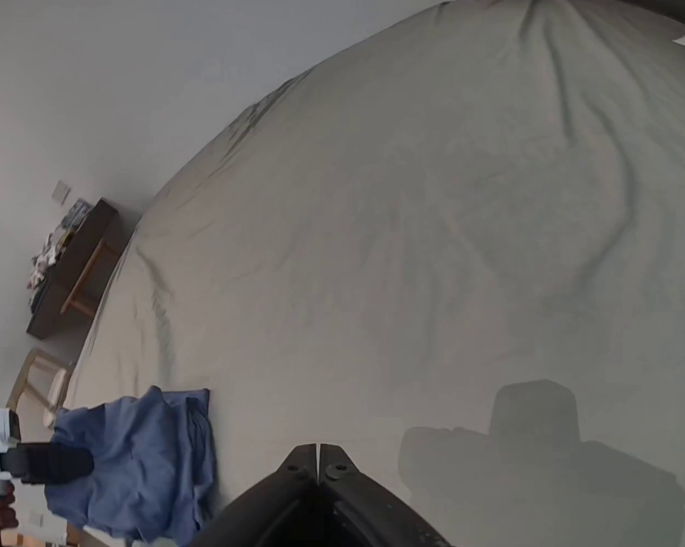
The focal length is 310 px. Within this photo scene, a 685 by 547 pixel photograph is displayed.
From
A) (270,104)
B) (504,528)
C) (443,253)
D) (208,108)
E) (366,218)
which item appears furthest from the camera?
(208,108)

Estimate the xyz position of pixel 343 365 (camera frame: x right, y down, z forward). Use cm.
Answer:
(0.1, 7.5, 24.5)

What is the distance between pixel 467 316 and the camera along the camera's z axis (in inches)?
8.40

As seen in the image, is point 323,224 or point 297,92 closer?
point 323,224

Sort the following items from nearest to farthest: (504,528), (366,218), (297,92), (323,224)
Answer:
(504,528)
(366,218)
(323,224)
(297,92)

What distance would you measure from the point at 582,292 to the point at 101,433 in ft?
1.644

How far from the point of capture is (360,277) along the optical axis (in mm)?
292

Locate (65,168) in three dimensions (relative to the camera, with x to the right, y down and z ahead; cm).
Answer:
(-152.1, -65.2, 122.7)

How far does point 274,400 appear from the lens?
0.260m

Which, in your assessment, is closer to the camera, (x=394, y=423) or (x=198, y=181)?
(x=394, y=423)

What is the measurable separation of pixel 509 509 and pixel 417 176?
318 mm

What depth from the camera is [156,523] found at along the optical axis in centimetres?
19.0

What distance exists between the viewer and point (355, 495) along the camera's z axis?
0.205ft

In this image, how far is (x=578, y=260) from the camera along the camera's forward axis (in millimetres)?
188

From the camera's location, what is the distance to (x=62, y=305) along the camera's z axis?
1.184m

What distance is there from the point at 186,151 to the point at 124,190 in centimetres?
47.1

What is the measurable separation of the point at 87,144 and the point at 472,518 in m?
1.912

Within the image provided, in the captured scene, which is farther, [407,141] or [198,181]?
[198,181]

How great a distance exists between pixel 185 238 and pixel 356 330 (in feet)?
1.875

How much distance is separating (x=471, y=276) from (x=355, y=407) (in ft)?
0.441

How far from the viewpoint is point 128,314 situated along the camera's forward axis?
0.646 meters

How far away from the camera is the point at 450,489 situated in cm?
15.0

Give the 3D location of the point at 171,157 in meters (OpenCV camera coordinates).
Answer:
(-0.825, -0.599, 1.333)
